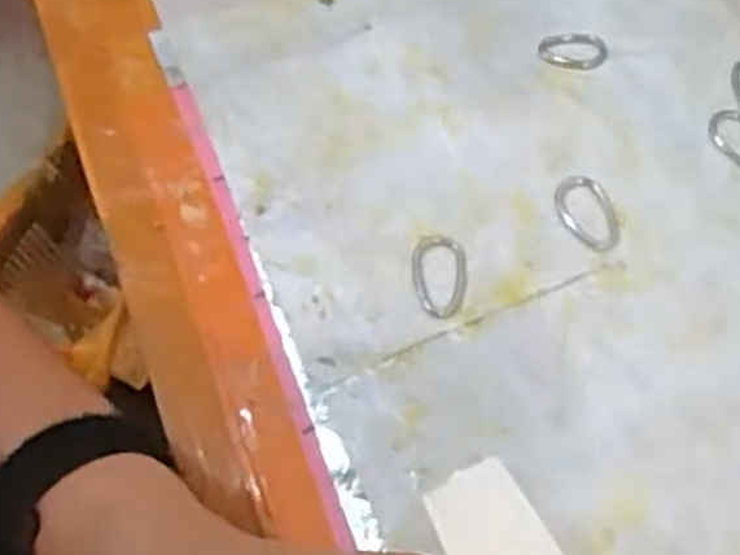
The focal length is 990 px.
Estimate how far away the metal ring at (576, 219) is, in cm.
39.6
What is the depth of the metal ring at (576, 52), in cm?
42.9
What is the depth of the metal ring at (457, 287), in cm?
38.2
